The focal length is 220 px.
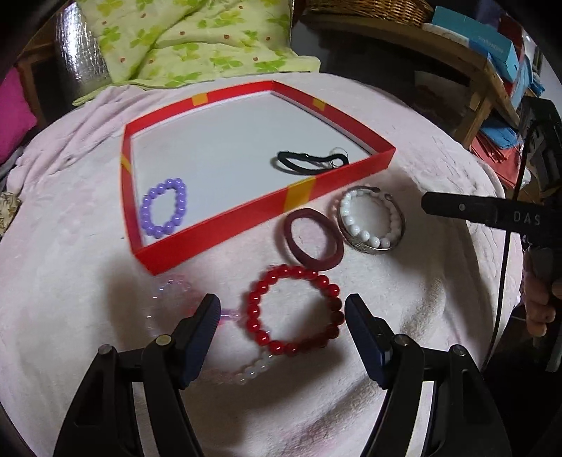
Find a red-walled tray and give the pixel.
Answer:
(225, 225)

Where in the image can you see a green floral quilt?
(190, 39)

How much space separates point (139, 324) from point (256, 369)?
0.086 metres

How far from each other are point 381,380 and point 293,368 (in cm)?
6.3

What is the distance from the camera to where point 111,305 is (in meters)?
0.122

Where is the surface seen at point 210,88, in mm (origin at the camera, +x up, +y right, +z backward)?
(367, -168, -401)

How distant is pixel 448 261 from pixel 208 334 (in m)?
0.202

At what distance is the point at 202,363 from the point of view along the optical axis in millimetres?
79

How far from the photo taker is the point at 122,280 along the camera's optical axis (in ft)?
0.443

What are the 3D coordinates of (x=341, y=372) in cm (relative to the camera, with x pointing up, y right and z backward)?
(-8.0, 3.7, -11.2)

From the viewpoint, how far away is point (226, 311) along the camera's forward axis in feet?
0.427

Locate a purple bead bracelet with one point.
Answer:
(163, 208)

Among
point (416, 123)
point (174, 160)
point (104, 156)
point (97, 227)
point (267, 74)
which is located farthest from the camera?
point (267, 74)

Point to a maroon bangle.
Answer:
[313,239]

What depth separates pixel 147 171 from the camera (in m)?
0.197

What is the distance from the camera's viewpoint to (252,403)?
0.100 meters

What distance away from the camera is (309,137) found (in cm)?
23.9

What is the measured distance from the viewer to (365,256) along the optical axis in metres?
0.156

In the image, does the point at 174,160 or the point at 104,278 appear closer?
the point at 104,278

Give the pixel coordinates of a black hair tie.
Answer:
(309,162)

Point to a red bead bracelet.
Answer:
(293, 311)

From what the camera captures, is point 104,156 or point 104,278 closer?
point 104,278

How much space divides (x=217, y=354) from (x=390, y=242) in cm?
15.4
